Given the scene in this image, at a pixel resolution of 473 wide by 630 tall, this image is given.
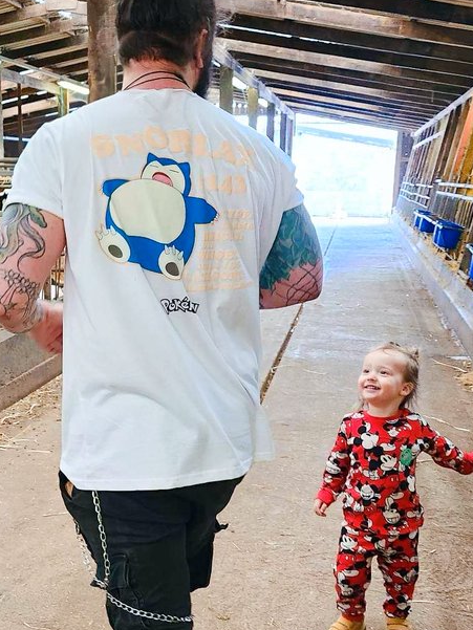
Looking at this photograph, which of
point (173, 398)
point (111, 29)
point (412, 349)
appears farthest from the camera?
point (111, 29)

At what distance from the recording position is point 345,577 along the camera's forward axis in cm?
274

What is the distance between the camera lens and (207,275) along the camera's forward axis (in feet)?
5.54

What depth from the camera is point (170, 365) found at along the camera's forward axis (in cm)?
163

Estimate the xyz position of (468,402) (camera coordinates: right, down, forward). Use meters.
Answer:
(1.69, 0.65, 6.05)

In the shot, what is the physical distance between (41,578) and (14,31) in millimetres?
12766

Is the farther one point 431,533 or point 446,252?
point 446,252

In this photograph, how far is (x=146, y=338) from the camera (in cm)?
162

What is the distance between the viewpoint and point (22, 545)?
3365 mm

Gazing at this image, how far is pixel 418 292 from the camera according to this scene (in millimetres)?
11561

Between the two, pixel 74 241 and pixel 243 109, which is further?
pixel 243 109

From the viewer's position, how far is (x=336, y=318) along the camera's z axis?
8.94 metres

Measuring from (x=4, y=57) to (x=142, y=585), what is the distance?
50.4 feet

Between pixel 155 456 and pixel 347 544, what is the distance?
1.36m

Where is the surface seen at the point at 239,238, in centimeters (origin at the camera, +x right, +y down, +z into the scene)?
(0, -16, 175)

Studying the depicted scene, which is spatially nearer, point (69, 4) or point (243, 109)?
point (69, 4)

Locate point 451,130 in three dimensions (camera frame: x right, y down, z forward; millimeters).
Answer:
(4594, -3959, 18103)

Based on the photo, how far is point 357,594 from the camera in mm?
2740

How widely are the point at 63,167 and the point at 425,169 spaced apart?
2178 centimetres

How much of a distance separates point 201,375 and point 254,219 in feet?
1.24

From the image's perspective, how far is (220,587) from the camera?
10.2 feet

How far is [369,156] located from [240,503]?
145ft

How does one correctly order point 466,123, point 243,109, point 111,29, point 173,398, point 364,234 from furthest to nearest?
point 243,109
point 364,234
point 466,123
point 111,29
point 173,398
